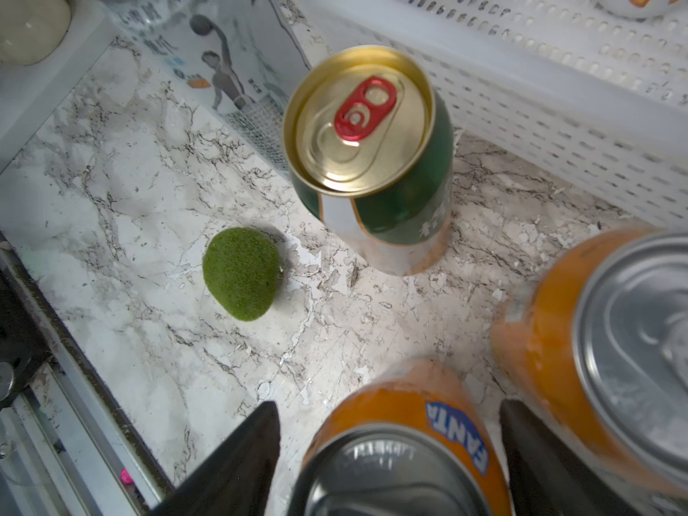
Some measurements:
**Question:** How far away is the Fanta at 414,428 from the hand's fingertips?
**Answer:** The gap is 1.1 inches.

